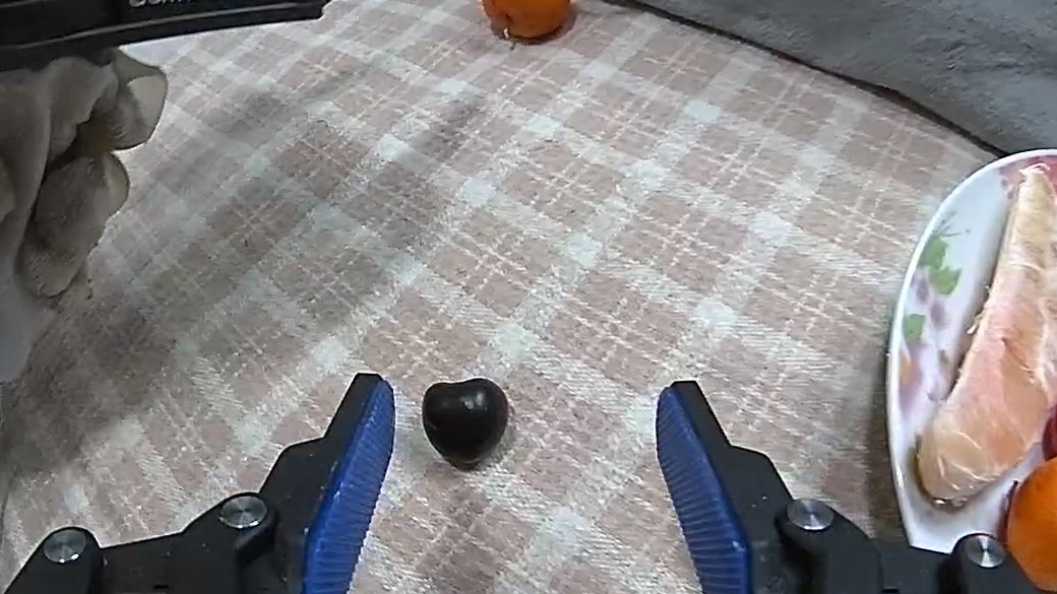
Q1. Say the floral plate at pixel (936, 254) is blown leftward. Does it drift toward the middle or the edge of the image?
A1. The middle.

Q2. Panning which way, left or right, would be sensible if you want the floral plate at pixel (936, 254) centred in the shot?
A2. Right.

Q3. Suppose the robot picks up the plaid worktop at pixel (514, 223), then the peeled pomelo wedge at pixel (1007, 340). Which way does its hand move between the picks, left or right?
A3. Right.

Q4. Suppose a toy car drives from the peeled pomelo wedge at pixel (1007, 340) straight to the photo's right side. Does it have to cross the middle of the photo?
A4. No.

